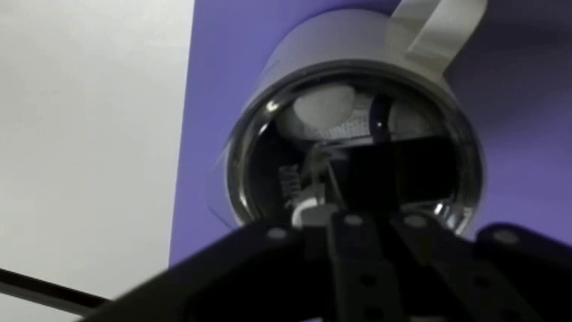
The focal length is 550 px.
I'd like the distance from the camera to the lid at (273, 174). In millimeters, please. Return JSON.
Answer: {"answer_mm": 190}
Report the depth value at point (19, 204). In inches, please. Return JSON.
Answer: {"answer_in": 12.7}
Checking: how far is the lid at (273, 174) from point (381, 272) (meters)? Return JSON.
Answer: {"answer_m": 0.092}
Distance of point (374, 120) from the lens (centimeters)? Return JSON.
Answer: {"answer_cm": 18.4}
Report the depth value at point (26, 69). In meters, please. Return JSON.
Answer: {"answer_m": 0.286}
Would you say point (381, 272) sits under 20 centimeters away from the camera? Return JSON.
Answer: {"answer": true}
